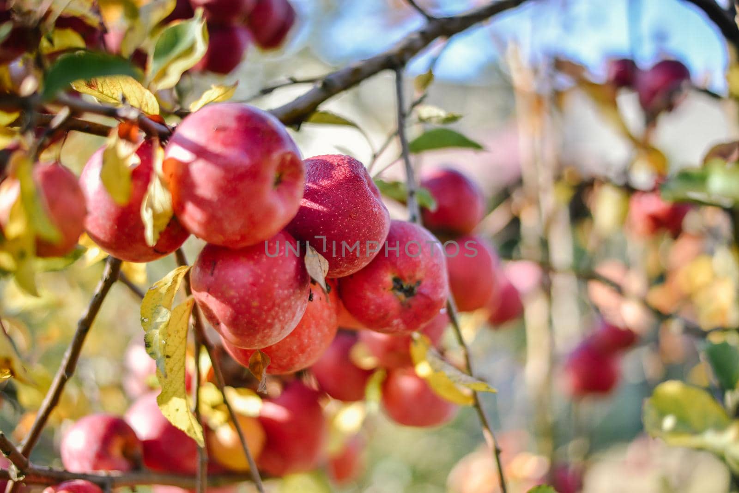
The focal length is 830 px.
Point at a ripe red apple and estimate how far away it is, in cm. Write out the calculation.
Position in the image: (233, 175)
Opposite edges: (202, 108), (264, 238)
Size in pixels = √((264 − 202)² + (238 − 108)²) = 144 px
Actual size ≈ 7.5 cm
Distance = focal length × actual size ÷ size in pixels = 830 × 7.5 ÷ 144 = 43.2 cm
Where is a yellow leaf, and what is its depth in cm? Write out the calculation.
Position in the image: (177, 374)
Opposite edges: (176, 306), (180, 429)
Size in pixels = √((180 − 176)² + (429 − 306)²) = 123 px
Actual size ≈ 6.9 cm
Distance = focal length × actual size ÷ size in pixels = 830 × 6.9 ÷ 123 = 46.6 cm
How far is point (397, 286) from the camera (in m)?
0.525
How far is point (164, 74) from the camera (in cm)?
47.1
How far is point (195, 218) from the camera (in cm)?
43.0
